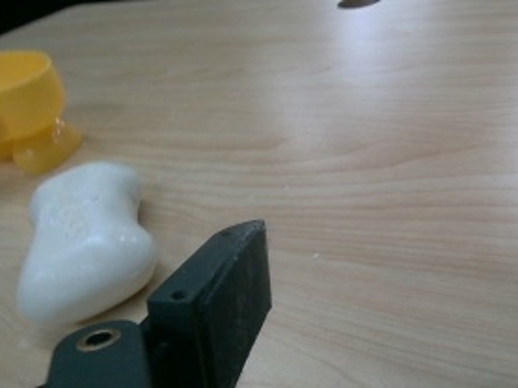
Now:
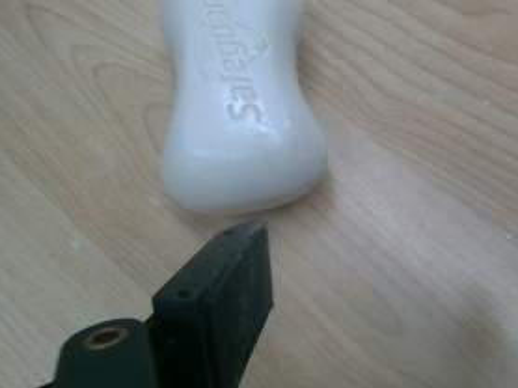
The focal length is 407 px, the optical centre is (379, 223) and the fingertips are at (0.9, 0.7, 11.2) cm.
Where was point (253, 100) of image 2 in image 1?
[85, 225]
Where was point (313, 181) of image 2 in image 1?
[143, 265]
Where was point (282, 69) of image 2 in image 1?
[112, 207]
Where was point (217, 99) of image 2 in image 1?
[58, 234]
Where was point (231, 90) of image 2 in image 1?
[69, 225]
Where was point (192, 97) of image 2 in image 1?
[39, 240]
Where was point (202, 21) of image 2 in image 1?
[52, 199]
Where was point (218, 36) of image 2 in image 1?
[63, 202]
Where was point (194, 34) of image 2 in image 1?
[46, 207]
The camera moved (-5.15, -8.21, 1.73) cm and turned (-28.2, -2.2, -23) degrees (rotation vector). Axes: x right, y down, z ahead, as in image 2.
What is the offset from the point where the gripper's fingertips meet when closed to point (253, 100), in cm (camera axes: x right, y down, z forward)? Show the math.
Match in image 1: (85, 225)
Lens distortion: small
Corrected for the turn = (85, 225) rotated by (28.2, 2.2, 23) degrees = (120, -128)
Parallax in y = -128 - 100 = -228 px
Pixels from centre = -128 - 223 = -351 px
Depth = (focal length · move down - pixels from centre · move ahead) / parallax = (407 · (-8.21) - (-351) · 1.73) / (-228) = (-3341.47 - (-607.23)) / (-228) = -2734.24 / (-228) = 12.0 cm
Right of the camera = (x - centre x) · depth / focal length = (253 - 379) · 12.0 / 407 = -3.7 cm
Down from the camera = (y - centre y) · depth / focal length = (100 - 223) · 12.0 / 407 = -3.6 cm
Offset = (right, down, depth) - fingertips = (-3.7, -3.6, 12.0) - (0.9, 0.7, 11.2) = (-4.6, -4.3, 0.8) cm
Between the fingers? no
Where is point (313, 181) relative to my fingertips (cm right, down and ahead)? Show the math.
Match in image 1: (143, 265)
Lens distortion: small
Corrected for the turn = (143, 265) rotated by (28.2, 2.2, 23) degrees = (179, -46)
Parallax in y = -46 - 181 = -227 px
Pixels from centre = -46 - 223 = -269 px
Depth = (focal length · move down - pixels from centre · move ahead) / parallax = (407 · (-8.21) - (-269) · 1.73) / (-227) = (-3341.47 - (-465.37)) / (-227) = -2876.1 / (-227) = 12.7 cm
Right of the camera = (x - centre x) · depth / focal length = (313 - 379) · 12.7 / 407 = -2.1 cm
Down from the camera = (y - centre y) · depth / focal length = (181 - 223) · 12.7 / 407 = -1.3 cm
Offset = (right, down, depth) - fingertips = (-2.1, -1.3, 12.7) - (0.9, 0.7, 11.2) = (-3.0, -2.0, 1.5) cm
Between the fingers? no
